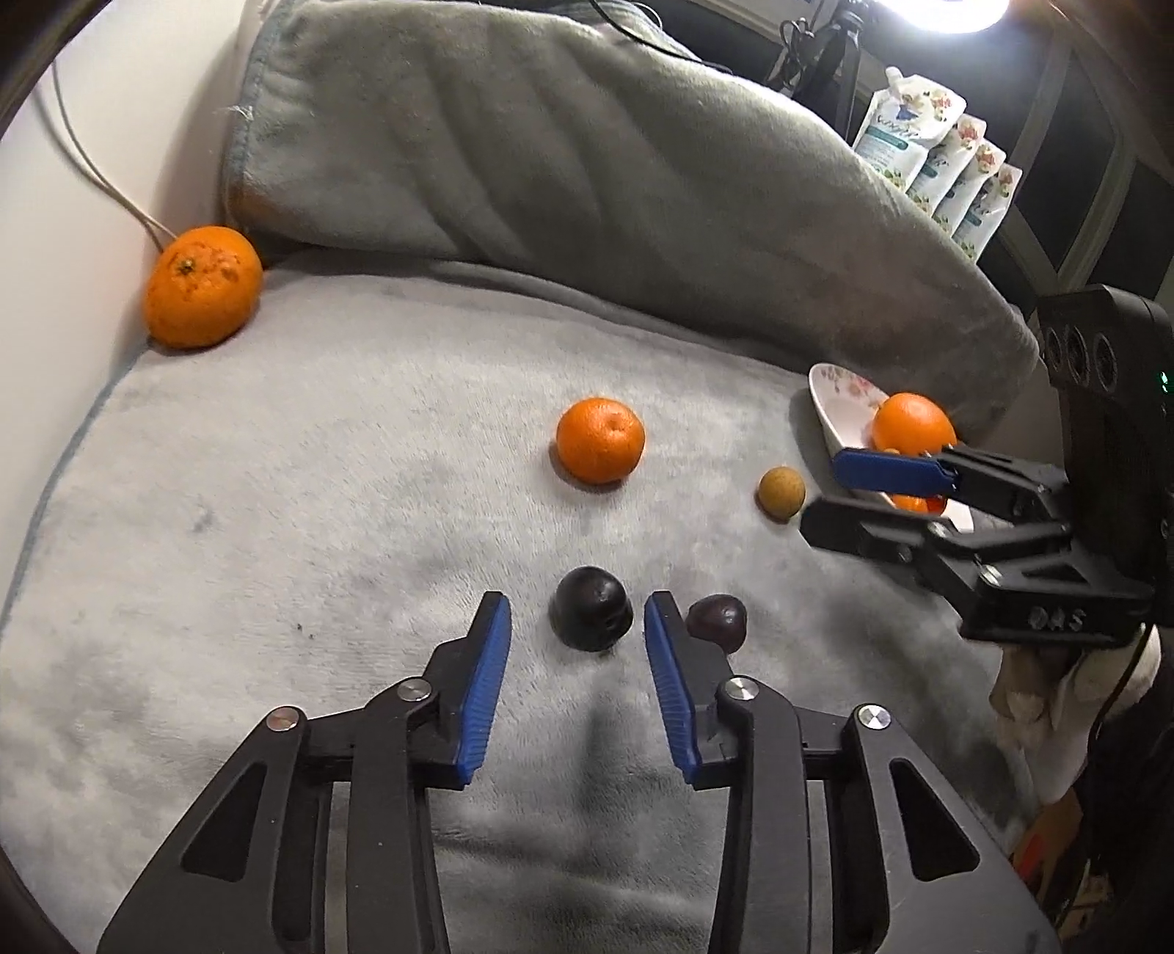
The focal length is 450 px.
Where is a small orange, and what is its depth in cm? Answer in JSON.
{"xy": [600, 441], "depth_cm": 17.9}
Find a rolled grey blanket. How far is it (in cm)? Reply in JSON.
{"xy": [588, 169], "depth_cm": 21.8}
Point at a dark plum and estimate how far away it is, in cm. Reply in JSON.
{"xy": [591, 607], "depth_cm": 13.7}
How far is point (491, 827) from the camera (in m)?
0.096
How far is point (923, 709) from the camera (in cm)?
15.8
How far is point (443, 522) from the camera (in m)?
0.159
